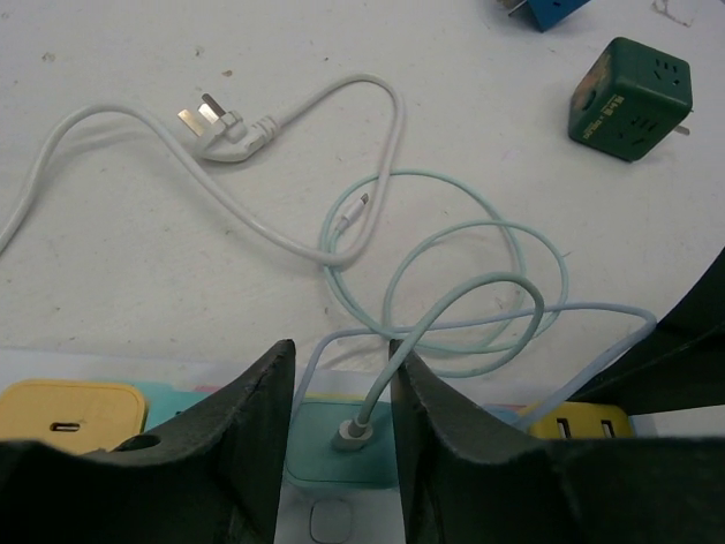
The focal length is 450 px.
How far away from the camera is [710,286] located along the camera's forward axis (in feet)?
0.42

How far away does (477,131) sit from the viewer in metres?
0.32

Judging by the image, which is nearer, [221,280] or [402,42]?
[221,280]

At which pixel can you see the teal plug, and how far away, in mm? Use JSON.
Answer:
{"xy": [338, 462], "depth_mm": 144}

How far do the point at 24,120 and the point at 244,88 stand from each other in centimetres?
12.8

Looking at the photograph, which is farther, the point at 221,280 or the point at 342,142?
the point at 342,142

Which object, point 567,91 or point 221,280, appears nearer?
point 221,280

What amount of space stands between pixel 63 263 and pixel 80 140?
0.265 feet

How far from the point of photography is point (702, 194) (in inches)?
13.23

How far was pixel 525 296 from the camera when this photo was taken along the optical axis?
26.6cm

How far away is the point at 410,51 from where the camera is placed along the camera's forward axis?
0.35m

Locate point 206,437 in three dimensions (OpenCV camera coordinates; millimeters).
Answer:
(-26, 28, 76)

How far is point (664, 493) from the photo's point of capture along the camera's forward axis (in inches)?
1.22

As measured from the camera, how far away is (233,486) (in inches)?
2.93

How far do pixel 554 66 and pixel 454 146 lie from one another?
0.14 metres

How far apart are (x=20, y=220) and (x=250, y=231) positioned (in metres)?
0.12

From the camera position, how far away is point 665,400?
16.3cm

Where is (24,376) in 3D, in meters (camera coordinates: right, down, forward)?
(-0.152, 0.047, 0.201)
